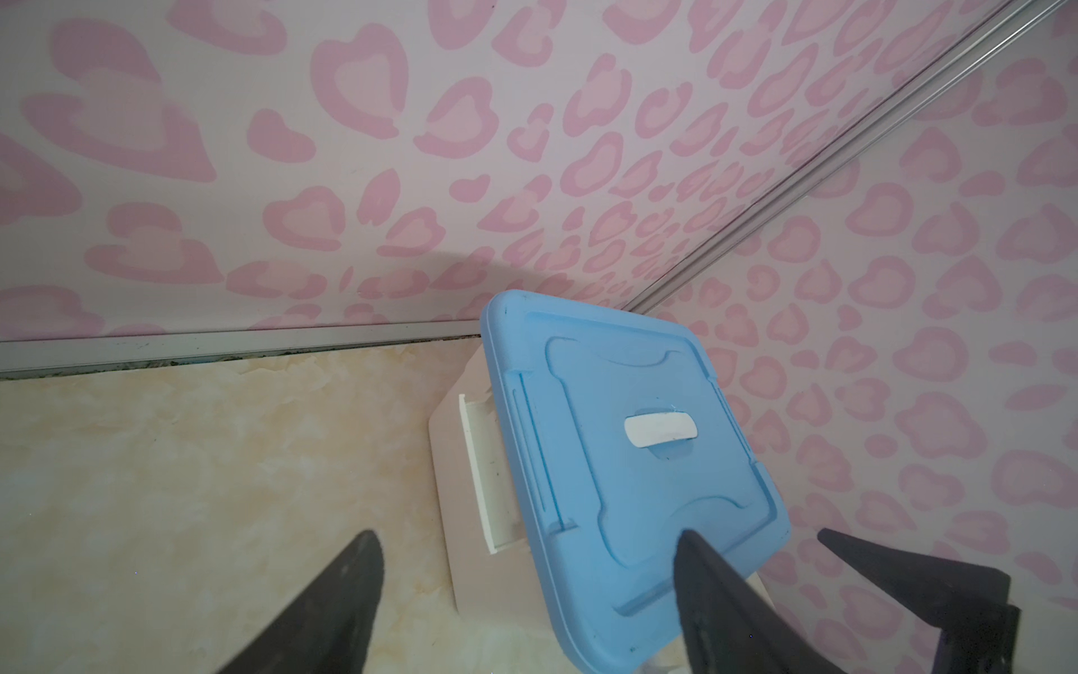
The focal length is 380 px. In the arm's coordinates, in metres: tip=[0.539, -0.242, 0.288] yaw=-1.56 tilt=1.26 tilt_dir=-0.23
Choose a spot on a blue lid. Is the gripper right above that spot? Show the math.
Blue lid: pixel (589, 366)
Going straight down, the gripper lands at: (289, 641)
Error right in the picture ≈ 0.135 m
Error up in the picture ≈ 0.166 m
Picture right, in the arm's axes = (cos(yaw), sin(yaw)) = (cos(-1.56), sin(-1.56)) = (0.011, -1.000)
Picture up, in the arm's axes = (-sin(yaw), cos(yaw)) = (1.000, 0.011)
Move = error right * picture right + error up * picture up = 0.135 * (0.011, -1.000) + 0.166 * (1.000, 0.011) = (0.167, -0.133) m
New position = tip + move = (0.539, -0.242) + (0.167, -0.133) = (0.706, -0.375) m
Length of the move = sqrt(0.167^2 + (-0.133)^2) = 0.213 m
Lined up (within 0.02 m)? 0.213 >= 0.02, so no
